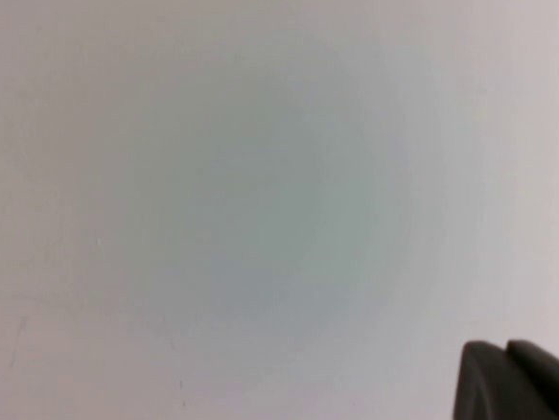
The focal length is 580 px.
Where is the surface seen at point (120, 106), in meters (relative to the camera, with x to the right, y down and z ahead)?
(-0.150, -0.097, 0.550)

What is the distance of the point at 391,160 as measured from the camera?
1.825 feet

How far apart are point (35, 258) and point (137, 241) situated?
0.314 feet

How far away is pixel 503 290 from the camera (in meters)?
0.58

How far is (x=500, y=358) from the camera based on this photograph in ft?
0.34

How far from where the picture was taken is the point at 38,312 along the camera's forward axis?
0.55 metres

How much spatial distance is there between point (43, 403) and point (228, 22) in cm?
40.1

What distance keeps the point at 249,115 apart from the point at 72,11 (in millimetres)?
185

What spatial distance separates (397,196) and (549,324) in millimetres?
202

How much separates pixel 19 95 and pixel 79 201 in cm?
11.1

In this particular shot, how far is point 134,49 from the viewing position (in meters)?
0.55

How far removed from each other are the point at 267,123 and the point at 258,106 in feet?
0.06

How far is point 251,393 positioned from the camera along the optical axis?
1.919 ft

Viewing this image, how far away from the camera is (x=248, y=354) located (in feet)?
1.91

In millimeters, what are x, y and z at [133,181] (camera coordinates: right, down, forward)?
(-139, -27, 555)

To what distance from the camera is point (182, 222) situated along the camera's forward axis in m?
0.56

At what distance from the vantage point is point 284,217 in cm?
56.6

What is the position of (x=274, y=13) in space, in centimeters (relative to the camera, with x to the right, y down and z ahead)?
(-0.4, -17.9, 53.8)
